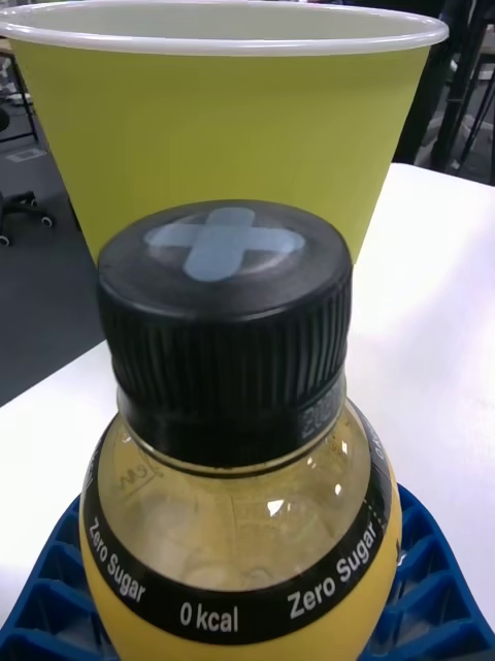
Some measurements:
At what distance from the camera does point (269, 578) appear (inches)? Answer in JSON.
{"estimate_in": 2.8}
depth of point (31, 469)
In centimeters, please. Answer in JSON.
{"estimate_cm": 26.1}
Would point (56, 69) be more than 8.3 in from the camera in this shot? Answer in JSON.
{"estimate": false}
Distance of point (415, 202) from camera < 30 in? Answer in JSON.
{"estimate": true}
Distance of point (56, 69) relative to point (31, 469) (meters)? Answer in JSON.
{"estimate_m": 0.230}
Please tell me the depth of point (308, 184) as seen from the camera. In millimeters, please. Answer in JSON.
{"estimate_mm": 167}
